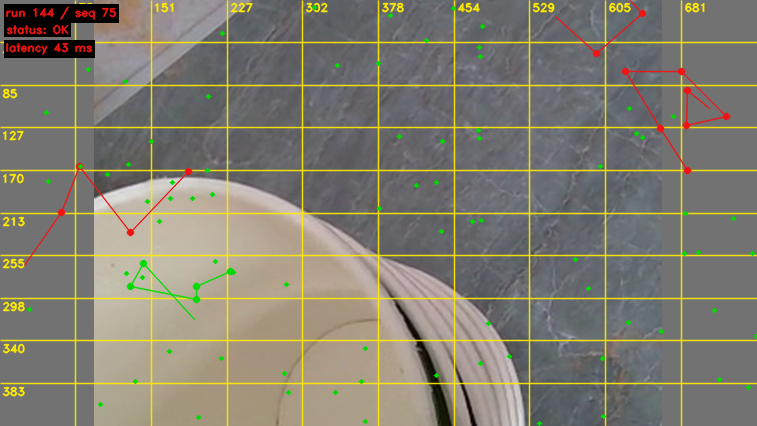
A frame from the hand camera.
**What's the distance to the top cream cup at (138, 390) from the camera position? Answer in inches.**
5.9 inches

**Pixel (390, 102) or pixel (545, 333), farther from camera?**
pixel (390, 102)

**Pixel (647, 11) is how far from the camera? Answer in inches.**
12.2 inches

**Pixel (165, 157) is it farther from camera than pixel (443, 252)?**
yes

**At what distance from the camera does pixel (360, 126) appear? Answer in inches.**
13.4 inches

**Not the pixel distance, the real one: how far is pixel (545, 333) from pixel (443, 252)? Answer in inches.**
2.3 inches

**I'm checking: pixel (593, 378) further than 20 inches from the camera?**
no

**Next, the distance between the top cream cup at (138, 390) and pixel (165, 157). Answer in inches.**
9.5 inches

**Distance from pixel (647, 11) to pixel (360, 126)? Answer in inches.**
5.8 inches

